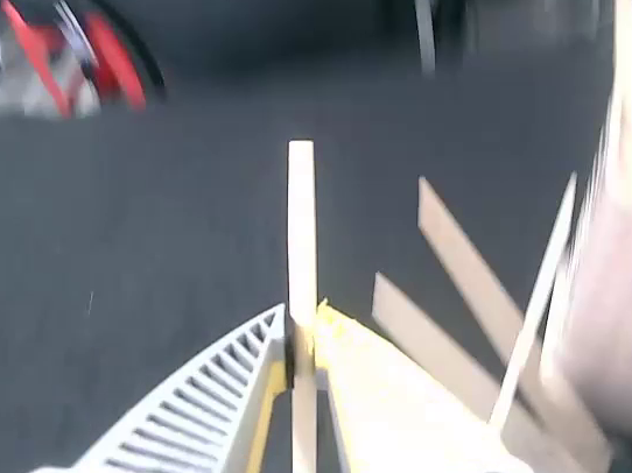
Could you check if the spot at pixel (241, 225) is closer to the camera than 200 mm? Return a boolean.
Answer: false
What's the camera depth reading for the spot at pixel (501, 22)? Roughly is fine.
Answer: Its depth is about 1430 mm.
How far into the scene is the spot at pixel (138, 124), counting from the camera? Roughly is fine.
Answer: Estimated at 492 mm.
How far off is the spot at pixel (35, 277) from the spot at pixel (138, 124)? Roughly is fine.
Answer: Around 165 mm, point to point.
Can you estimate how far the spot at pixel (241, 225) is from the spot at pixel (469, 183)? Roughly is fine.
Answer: About 169 mm apart.
